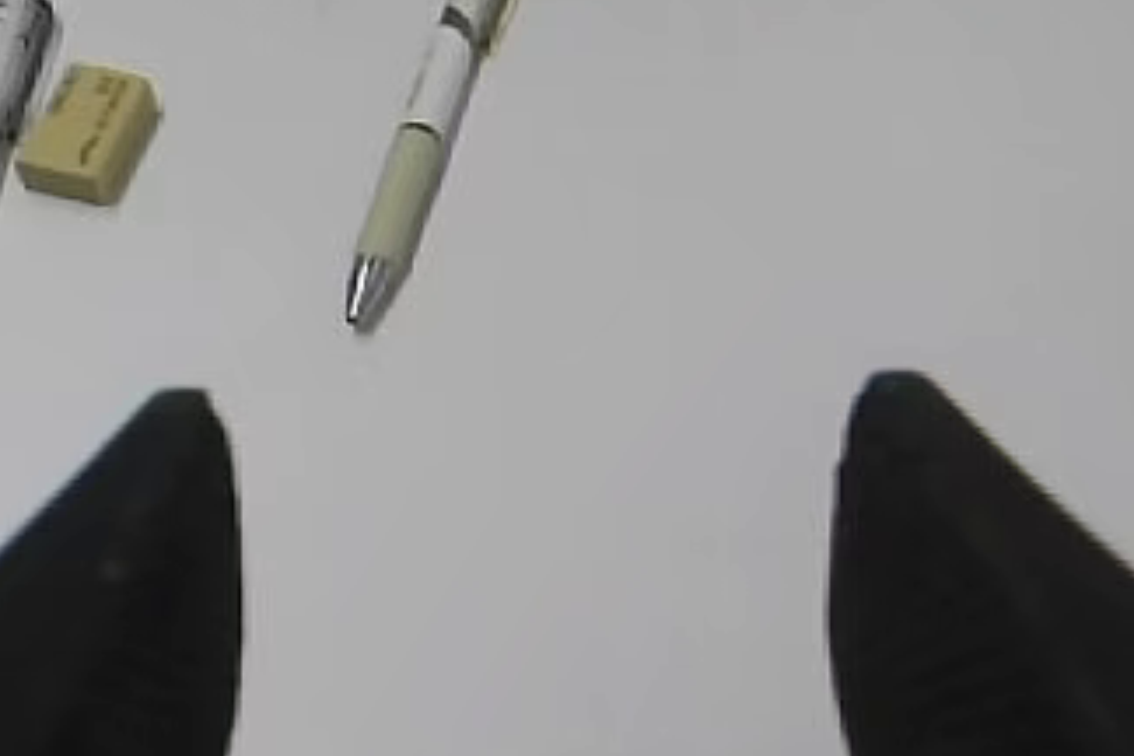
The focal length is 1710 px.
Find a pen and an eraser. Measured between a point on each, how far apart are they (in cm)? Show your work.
Pen: pixel (15, 40), depth: about 42.3 cm
Eraser: pixel (85, 145), depth: about 40.1 cm
Gap in the image plane: about 3.5 cm
Depth gap = 42.3 - 40.1 = 2.2 cm
Distance = sqrt(gap in the image plane^2 + depth gap^2) = sqrt(3.5^2 + 2.2^2) = 4.1 cm
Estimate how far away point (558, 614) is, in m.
0.348
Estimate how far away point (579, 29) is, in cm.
44.3
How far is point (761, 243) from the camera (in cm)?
40.5
